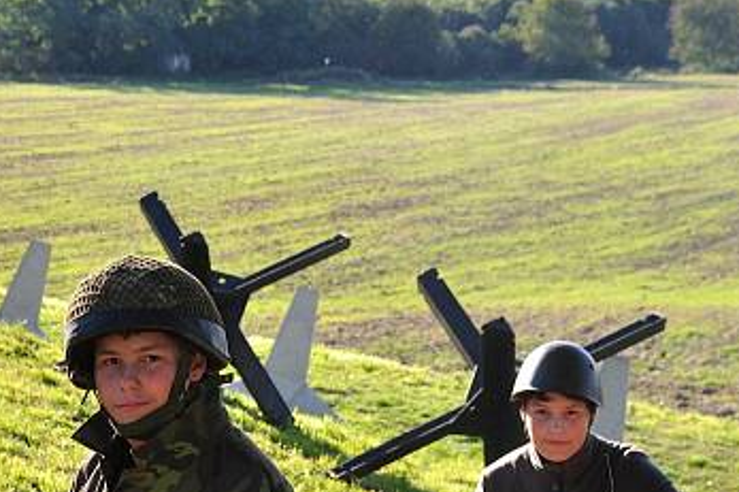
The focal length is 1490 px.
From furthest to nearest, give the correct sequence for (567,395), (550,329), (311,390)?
(550,329) → (311,390) → (567,395)

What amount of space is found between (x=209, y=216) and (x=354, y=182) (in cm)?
1220

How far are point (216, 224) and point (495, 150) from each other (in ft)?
99.9

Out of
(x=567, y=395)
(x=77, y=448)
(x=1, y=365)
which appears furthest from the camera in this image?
(x=1, y=365)

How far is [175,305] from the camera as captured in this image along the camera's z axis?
3.59 metres

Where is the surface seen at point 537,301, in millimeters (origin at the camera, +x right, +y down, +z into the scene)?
(3962, 1331, 36264)

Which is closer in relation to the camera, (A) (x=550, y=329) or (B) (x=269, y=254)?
(A) (x=550, y=329)

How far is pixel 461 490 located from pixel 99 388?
941 cm

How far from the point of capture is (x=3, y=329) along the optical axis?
1463 centimetres

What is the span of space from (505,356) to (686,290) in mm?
29800

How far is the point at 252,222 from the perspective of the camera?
47713 millimetres

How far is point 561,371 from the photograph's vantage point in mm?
5094

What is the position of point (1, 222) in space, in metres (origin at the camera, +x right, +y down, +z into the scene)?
(-10.88, -0.72, 43.43)

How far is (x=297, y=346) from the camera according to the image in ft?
51.8

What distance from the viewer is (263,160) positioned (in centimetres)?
6486

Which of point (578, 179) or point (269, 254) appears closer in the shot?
point (269, 254)

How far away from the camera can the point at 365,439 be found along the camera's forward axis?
14.6 meters

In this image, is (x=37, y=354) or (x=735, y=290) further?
(x=735, y=290)

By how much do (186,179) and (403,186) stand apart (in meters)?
8.68

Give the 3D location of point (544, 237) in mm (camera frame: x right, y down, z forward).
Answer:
(5416, -248, 47904)

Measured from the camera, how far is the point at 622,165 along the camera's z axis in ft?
233

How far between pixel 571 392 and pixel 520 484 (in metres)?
0.39

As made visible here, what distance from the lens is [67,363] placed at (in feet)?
12.6
